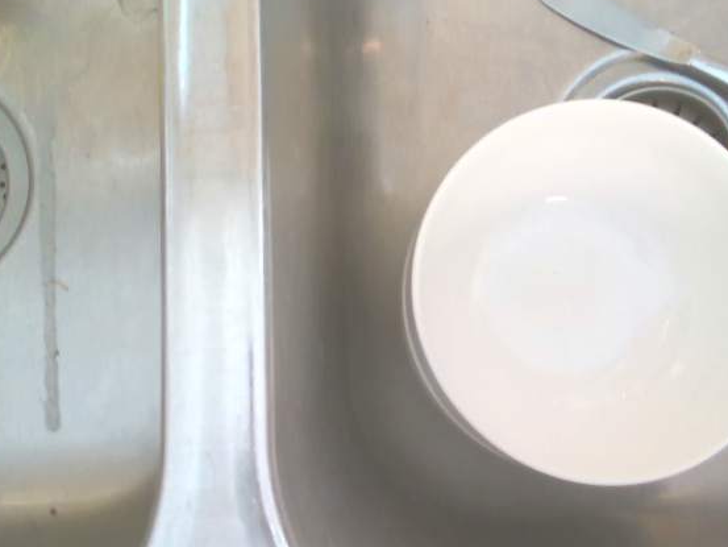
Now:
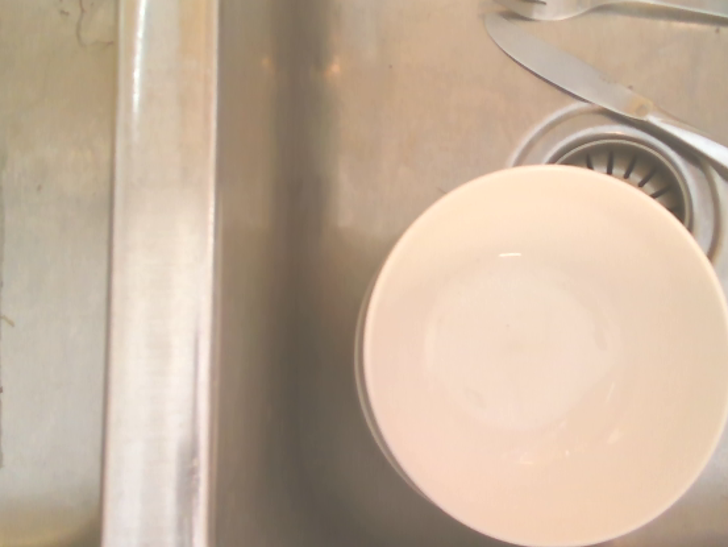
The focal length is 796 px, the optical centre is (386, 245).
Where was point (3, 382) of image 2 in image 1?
[59, 345]
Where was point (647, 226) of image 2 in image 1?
[695, 157]
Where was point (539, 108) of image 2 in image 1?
[579, 58]
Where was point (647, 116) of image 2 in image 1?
[690, 61]
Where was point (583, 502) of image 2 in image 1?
[639, 438]
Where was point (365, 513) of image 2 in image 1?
[416, 467]
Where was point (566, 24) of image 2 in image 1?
out of view
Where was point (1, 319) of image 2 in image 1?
[56, 284]
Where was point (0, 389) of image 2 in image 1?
[56, 352]
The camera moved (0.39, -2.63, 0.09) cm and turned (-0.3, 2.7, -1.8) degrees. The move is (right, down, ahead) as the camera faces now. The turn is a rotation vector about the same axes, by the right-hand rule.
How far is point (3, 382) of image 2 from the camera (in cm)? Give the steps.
Match in image 1: (59, 345)
Lens distortion: small
With the camera's turn undone = (59, 345) rotated by (0.3, -2.7, 1.8) degrees = (11, 332)
Shift in y = 332 − 382 = -50 px
Pixels from centre = 332 − 245 = 87 px
Depth = (focal length × move down − pixels from centre × move ahead) ÷ shift = (796 × (-2.63) − 87 × 0.09) ÷ (-50) = (-2093.48 − 7.83) ÷ (-50) = -2101.31 ÷ (-50) = 42.0 cm
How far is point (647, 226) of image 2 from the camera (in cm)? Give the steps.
Match in image 1: (695, 157)
Lens distortion: small
With the camera's turn undone = (695, 157) rotated by (0.3, -2.7, 1.8) degrees = (655, 163)
Shift in y = 163 − 226 = -63 px
Pixels from centre = 163 − 245 = -82 px
Depth = (focal length × move down − pixels from centre × move ahead) ÷ shift = (796 × (-2.63) − (-82) × 0.09) ÷ (-63) = (-2093.48 − (-7.38)) ÷ (-63) = -2086.1 ÷ (-63) = 33.1 cm
